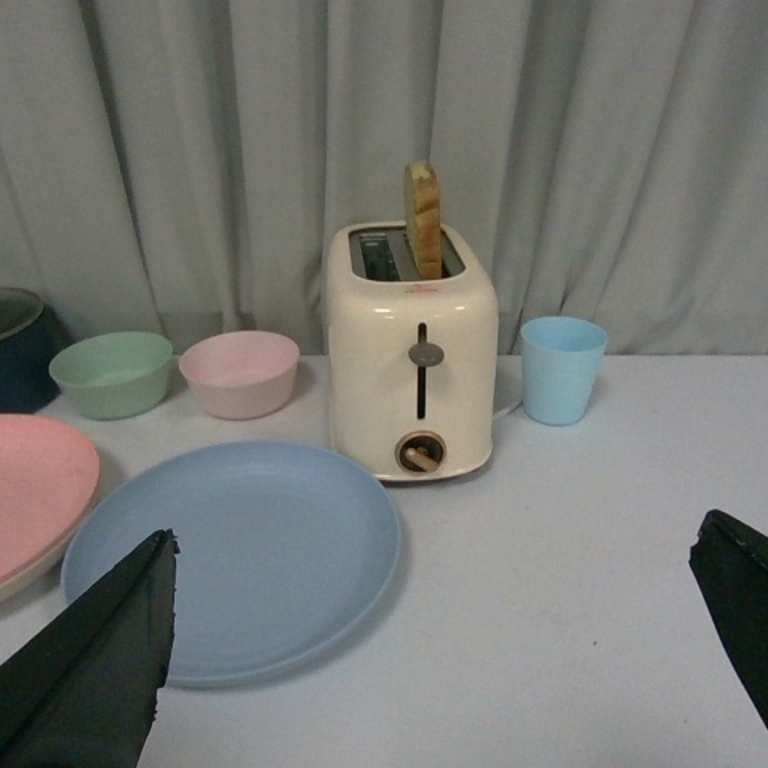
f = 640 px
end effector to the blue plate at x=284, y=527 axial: 11.2 inches
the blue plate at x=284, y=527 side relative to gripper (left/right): left
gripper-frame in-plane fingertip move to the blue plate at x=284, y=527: left by 2.5 inches / down by 10.1 inches
